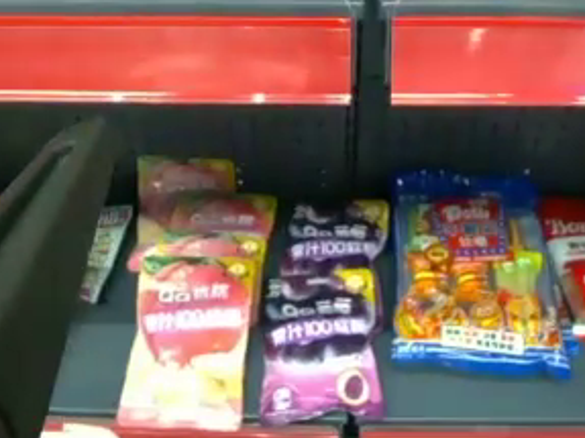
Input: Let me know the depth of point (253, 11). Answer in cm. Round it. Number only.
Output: 29
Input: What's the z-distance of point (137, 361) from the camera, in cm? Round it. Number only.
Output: 63
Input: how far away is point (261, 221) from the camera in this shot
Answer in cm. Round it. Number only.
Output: 74
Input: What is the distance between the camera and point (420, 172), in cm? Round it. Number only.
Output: 75
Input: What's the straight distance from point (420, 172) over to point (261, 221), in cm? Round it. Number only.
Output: 19
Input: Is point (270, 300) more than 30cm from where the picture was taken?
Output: yes
